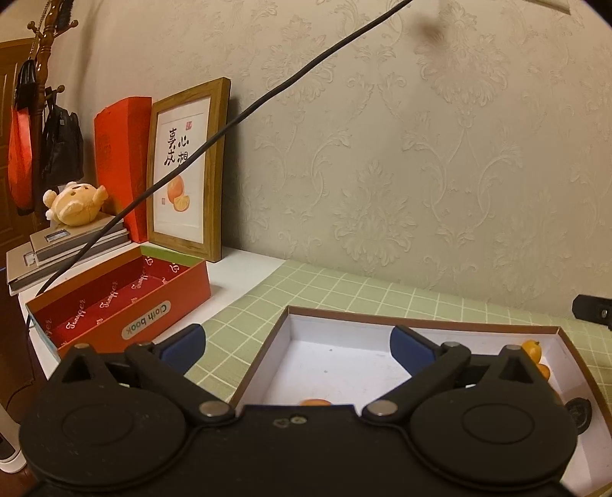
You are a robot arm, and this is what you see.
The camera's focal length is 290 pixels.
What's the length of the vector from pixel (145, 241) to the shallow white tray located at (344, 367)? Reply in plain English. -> The vector from pixel (145, 241) to the shallow white tray located at (344, 367) has a length of 595 millimetres.
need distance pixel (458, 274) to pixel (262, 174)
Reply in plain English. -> As the crow flies, pixel (458, 274) to pixel (262, 174) is 381 millimetres.
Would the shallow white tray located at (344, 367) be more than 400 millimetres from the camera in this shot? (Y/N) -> N
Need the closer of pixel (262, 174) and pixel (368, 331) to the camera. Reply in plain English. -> Looking at pixel (262, 174) and pixel (368, 331), the camera sits closer to pixel (368, 331).
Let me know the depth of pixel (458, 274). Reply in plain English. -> The range from the camera to pixel (458, 274) is 396 millimetres.
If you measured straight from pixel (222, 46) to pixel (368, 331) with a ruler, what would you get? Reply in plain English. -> The 3D distance between pixel (222, 46) and pixel (368, 331) comes to 579 millimetres.
